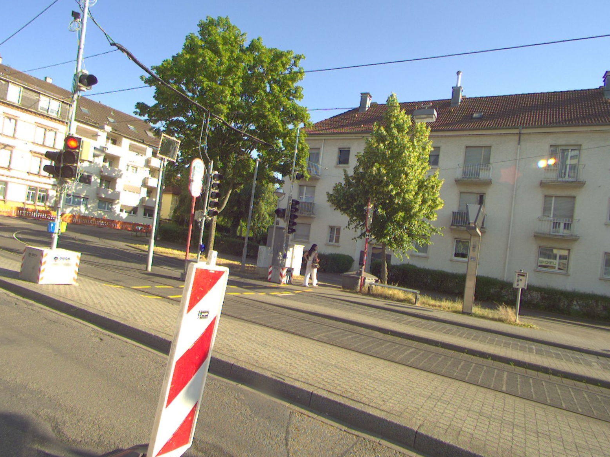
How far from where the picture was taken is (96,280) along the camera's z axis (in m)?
9.62

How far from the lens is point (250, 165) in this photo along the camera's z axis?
1874 centimetres

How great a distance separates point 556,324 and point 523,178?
1108 centimetres

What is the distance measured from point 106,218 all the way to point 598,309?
51501 mm

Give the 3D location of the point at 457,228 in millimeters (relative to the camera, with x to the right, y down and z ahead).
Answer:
(9476, 0, 24354)

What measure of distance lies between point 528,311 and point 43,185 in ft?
160

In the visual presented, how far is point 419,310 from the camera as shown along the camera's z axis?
1243cm

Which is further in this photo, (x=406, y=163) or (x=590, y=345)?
(x=406, y=163)

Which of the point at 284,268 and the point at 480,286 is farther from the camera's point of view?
the point at 480,286

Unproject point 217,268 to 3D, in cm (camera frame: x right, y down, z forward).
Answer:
(-389, 173, 1715)

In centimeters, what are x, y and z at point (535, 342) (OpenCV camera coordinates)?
(599, 287, 1019)

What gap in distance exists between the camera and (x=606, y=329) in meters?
16.2

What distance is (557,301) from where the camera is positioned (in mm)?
18662

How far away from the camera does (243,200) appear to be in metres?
39.8

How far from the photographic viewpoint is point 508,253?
77.2ft

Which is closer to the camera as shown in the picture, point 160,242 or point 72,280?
point 72,280

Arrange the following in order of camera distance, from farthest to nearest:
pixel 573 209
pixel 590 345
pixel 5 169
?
pixel 5 169 > pixel 573 209 > pixel 590 345

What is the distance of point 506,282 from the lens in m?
19.9

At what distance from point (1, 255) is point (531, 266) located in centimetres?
2517

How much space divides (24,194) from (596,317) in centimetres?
5139

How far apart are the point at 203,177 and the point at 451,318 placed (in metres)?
8.70

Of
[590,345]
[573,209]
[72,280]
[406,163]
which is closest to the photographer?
[72,280]

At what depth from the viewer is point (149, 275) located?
39.1ft
